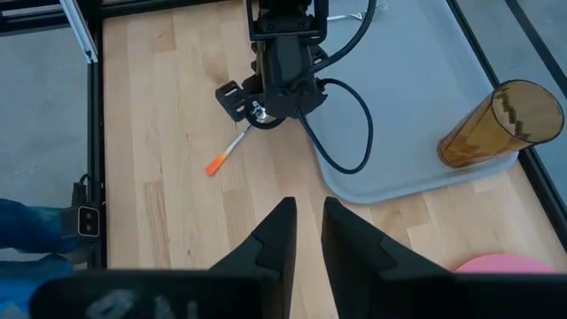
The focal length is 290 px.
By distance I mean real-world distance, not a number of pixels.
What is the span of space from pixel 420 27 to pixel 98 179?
2.250 feet

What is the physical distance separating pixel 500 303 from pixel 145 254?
501mm

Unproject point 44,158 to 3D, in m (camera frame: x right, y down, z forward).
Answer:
(-0.419, -0.004, 0.500)

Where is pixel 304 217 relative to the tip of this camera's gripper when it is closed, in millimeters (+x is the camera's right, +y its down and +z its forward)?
(23, 75, 365)

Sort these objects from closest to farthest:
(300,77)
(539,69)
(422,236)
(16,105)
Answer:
1. (300,77)
2. (422,236)
3. (16,105)
4. (539,69)

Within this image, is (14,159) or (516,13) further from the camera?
(516,13)

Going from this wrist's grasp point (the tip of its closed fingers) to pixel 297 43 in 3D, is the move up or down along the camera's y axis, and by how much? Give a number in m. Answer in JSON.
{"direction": "up", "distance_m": 0.141}

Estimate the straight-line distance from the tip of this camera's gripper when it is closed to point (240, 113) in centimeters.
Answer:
32.4

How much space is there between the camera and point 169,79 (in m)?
0.56

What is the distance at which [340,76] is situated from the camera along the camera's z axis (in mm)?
561

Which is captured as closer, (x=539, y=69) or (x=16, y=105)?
(x=16, y=105)

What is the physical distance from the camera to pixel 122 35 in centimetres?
58.8

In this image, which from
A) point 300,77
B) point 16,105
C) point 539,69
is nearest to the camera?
point 300,77

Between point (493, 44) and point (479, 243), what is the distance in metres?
1.61

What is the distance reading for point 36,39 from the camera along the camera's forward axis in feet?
1.90

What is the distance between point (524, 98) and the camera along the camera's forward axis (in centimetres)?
38.7

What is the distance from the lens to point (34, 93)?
1.778 feet

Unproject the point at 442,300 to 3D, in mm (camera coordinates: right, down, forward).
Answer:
(21, 19, 38)

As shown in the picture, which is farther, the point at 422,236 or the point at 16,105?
the point at 16,105

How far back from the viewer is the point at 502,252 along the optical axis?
462 millimetres

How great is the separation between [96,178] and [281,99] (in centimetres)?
36.9

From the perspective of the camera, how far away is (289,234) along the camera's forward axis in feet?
0.24

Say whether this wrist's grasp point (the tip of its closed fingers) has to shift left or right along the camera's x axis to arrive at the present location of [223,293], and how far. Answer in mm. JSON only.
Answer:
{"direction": "left", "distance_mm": 18}

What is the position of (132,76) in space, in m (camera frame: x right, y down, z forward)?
(-0.294, -0.162, 0.557)

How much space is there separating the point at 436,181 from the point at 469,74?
238 mm

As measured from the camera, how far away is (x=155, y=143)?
51.3 cm

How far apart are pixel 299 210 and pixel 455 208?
26.3 centimetres
